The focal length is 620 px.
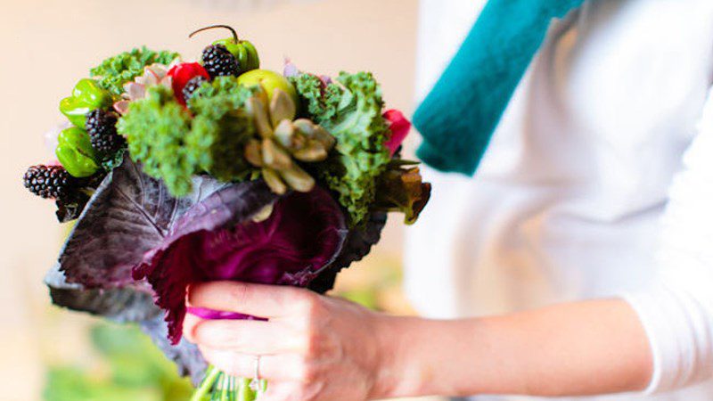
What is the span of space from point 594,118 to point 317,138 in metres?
0.43

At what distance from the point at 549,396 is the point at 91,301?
0.49 m

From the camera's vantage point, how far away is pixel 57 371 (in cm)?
104

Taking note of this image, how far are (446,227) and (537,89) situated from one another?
24cm

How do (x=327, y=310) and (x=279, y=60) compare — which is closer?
(x=327, y=310)

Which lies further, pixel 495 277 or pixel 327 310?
pixel 495 277

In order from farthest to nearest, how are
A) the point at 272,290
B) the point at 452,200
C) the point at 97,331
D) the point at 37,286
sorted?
the point at 37,286, the point at 97,331, the point at 452,200, the point at 272,290

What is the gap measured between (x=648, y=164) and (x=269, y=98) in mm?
478

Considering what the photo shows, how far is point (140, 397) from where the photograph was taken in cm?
93

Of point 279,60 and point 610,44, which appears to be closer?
point 610,44

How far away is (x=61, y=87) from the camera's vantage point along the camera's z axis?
1.13 metres

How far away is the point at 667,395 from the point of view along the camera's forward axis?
2.56 ft

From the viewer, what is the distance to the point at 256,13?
1.31 m

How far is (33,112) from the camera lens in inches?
45.2

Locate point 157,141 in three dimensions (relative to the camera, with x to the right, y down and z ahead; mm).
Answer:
(-123, -37, 383)

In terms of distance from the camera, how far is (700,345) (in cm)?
59

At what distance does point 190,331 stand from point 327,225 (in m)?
0.19

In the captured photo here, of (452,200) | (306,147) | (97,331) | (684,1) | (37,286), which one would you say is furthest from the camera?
(37,286)

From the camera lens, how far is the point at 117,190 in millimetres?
459

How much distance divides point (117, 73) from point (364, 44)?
1.05 meters

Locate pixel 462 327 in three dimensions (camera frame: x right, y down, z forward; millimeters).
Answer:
(102, 123, 598)

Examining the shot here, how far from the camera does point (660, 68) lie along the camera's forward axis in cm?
65

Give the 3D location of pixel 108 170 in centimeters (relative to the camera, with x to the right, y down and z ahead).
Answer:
(-19, -2, 47)
